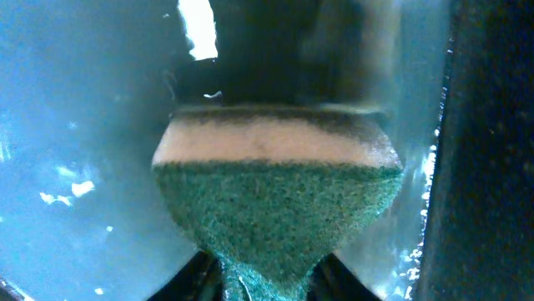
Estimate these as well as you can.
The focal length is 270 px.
<question>Give the horizontal offset in the image from the fingertips to the green sponge at column 275, row 201.</question>
<answer>Looks like 0.3 centimeters to the right.</answer>
<question>Along the gripper's own up/down axis, how far is the green sponge at column 275, row 201 from the gripper's pointing line?</question>
<answer>Just 3.4 centimeters up.</answer>
<question>Estimate how far from the lens the green sponge at column 275, row 201 is.</question>
<answer>Close to 6.2 centimeters.</answer>
